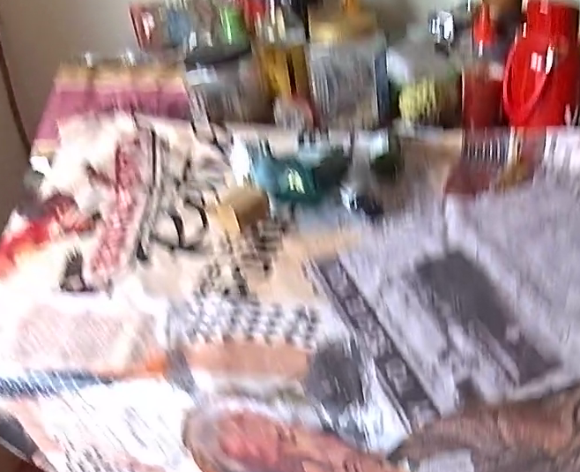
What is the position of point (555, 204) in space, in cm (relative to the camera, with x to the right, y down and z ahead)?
(28.7, -4.6, 54.8)

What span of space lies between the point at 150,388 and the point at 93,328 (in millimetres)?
116

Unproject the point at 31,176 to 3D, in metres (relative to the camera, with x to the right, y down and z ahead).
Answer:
(-0.406, -0.113, 0.793)

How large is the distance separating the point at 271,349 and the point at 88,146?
463 millimetres

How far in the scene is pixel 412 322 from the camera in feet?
1.428

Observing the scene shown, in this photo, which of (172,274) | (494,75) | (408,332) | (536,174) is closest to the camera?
(408,332)

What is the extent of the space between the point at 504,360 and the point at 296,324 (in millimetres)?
175

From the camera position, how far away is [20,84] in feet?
3.924

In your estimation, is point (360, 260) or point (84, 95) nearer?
point (360, 260)

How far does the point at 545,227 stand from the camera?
1.692 feet

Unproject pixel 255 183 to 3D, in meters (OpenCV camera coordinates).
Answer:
(-0.037, -0.057, 0.580)

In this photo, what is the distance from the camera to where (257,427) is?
16.07 inches

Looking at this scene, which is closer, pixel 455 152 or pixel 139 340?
pixel 139 340

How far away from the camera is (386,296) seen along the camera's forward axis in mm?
465

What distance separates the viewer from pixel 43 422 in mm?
522

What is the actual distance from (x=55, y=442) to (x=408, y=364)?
0.412 metres

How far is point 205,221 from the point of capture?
2.025 feet

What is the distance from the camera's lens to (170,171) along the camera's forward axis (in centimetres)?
73.2

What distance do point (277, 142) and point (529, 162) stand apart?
327 mm

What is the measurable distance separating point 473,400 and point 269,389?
15.5cm

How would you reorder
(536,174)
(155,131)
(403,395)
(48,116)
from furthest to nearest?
(48,116) → (155,131) → (536,174) → (403,395)

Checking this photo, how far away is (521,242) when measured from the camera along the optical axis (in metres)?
0.501

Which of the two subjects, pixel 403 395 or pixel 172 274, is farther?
pixel 172 274
